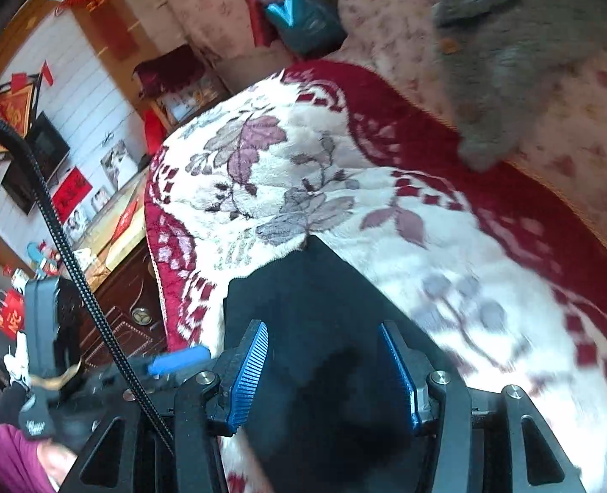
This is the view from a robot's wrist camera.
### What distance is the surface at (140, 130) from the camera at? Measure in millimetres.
1380

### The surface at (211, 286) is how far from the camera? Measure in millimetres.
304

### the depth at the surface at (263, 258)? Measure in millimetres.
296

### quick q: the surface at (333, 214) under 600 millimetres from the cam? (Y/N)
Y

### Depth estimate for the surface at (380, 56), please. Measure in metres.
0.414

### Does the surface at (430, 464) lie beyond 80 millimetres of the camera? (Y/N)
N

